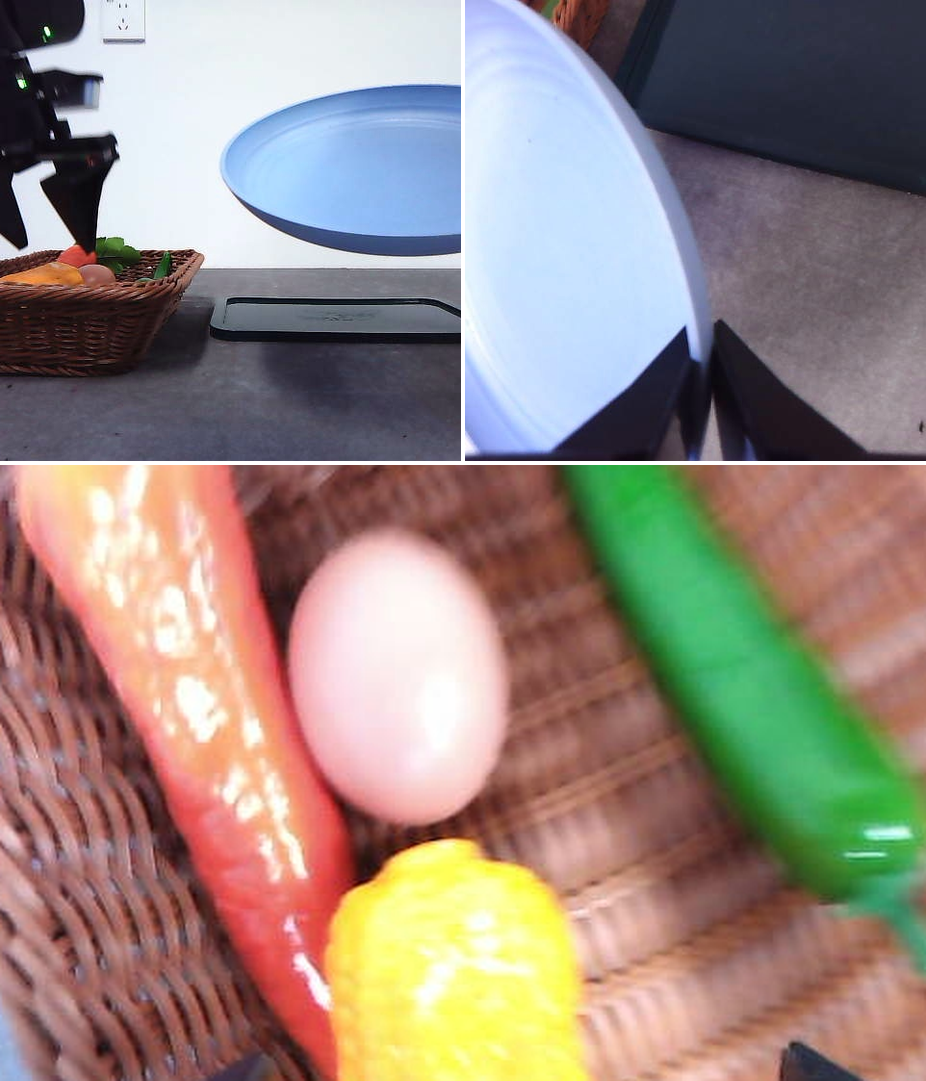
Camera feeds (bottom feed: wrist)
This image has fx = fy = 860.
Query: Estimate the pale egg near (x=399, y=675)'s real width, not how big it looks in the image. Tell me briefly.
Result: Roughly 4.3 cm.
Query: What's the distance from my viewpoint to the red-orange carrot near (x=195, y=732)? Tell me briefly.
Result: Roughly 16.4 cm.
